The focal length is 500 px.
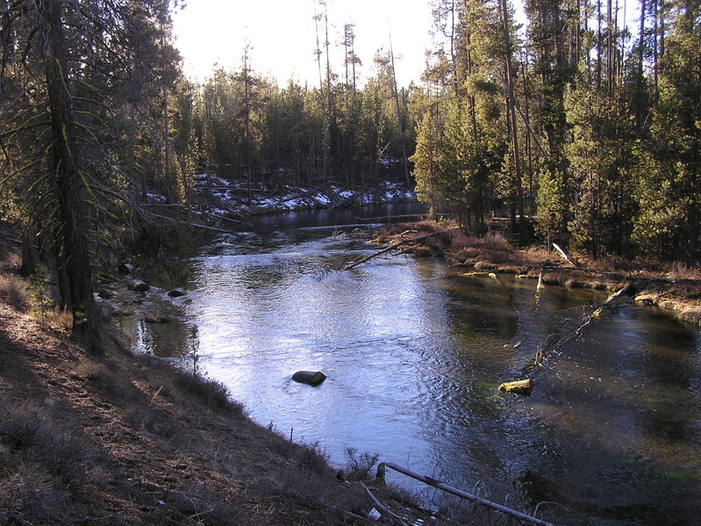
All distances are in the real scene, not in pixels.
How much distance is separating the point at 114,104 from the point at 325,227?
35.5 meters

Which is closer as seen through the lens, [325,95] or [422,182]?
[422,182]

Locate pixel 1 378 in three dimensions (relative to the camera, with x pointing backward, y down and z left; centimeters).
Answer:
(-725, 167, 504)

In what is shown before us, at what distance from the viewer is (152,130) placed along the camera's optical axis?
33.7 feet

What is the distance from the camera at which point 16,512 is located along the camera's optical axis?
158 inches

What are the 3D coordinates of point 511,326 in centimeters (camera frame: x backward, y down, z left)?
(-1749, 220, -558)

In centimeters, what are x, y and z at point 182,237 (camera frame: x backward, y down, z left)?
(-1113, -56, 371)

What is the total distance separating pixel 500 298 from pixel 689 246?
7879 mm

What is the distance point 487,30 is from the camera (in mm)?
27632

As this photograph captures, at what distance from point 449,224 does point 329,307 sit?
72.2ft

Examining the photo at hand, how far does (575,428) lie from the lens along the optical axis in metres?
10.5

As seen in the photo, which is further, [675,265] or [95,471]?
[675,265]

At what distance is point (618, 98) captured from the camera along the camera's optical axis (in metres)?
23.6

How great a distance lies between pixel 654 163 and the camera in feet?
67.7

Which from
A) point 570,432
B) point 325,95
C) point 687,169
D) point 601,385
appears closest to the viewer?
point 570,432

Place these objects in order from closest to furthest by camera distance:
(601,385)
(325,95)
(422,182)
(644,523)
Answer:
(644,523) → (601,385) → (422,182) → (325,95)

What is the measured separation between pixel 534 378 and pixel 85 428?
34.8 feet

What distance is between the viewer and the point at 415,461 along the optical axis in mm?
9322

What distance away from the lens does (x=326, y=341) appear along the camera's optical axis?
16687 millimetres

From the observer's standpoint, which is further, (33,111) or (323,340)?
(323,340)

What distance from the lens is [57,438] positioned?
5.34m

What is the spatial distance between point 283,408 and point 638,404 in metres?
8.09

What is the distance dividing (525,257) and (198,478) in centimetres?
2440
